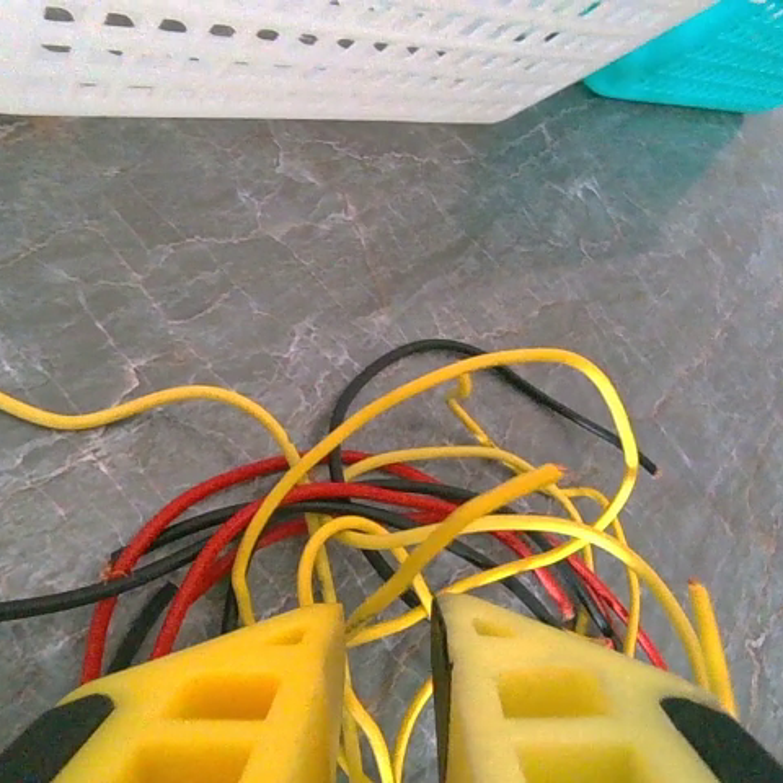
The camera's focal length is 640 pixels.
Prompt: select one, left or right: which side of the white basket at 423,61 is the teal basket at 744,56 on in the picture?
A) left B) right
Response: B

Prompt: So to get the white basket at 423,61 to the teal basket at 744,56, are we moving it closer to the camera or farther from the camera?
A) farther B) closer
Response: A

